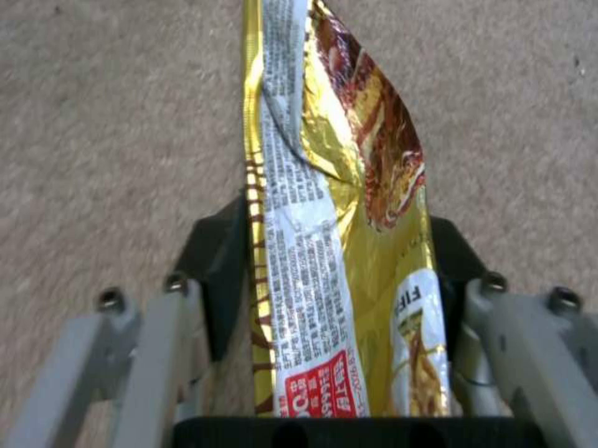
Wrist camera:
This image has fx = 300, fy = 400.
**Checking: how far is the surface at <380, 93> from my camera right now? Measure in inches. Return JSON.**
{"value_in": 4.9}

**Estimate the distance from the camera to the surface at <346, 161>. Measure in inches. Return JSON.**
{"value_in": 5.1}

**Tell me how far into the scene the surface at <359, 109> sits, measured from the camera. Measure in inches. Return JSON.**
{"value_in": 5.1}

**Along the viewing direction, how far away is the surface at <223, 242>? Measure in inches. Return JSON.**
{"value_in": 3.9}

**Give me the depth of the surface at <344, 175>. Measure in inches. Return JSON.**
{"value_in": 5.0}

